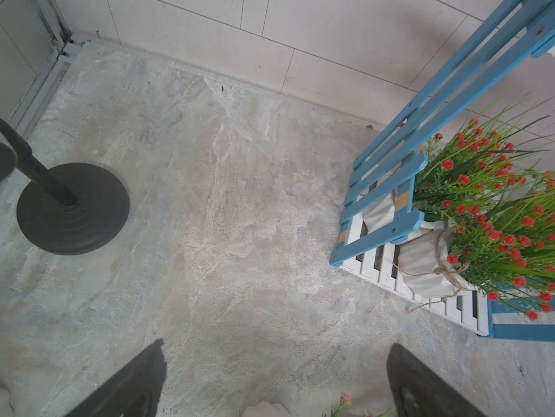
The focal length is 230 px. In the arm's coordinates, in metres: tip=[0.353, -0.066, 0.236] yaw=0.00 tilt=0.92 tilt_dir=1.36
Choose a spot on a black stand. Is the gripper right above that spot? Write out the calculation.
Black stand: at (71, 209)
Going straight down, the gripper lands at: (229, 333)
Gap right in the image ≈ -0.202 m
Gap up in the image ≈ 0.129 m
Image right, in the arm's axes = (cos(yaw), sin(yaw)) = (cos(0.00), sin(0.00)) = (1.000, 0.000)
Image up, in the arm's axes = (-sin(yaw), cos(yaw)) = (0.000, 1.000)
Move = gap right * image right + gap up * image up = -0.202 * (1.000, 0.000) + 0.129 * (0.000, 1.000) = (-0.202, 0.129) m
Target = tip + move = (0.353, -0.066) + (-0.202, 0.129) = (0.151, 0.063) m
Distance to move = sqrt((-0.202)^2 + 0.129^2) = 0.240 m
Lined up (within 0.02 m)? 0.240 >= 0.02, so no
